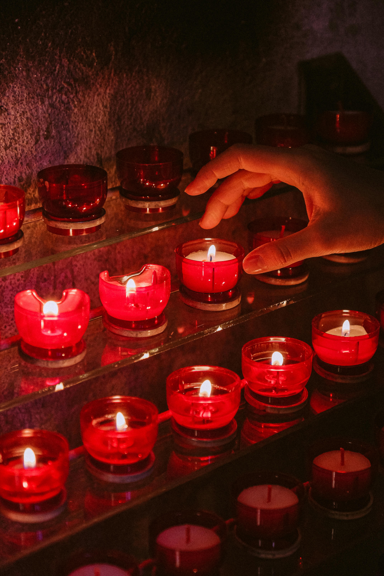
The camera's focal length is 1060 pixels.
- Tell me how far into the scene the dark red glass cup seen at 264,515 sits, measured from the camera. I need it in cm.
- I'd estimate 87.7cm.
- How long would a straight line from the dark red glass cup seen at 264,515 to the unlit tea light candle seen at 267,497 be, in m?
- Roughly 0.047m.
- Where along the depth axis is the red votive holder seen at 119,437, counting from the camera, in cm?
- 83.5cm.
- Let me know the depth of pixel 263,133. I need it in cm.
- Somewhere near 93.2cm.
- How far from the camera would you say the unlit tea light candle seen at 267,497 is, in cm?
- That's 92.3cm.
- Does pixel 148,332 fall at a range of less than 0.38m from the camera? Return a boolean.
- False
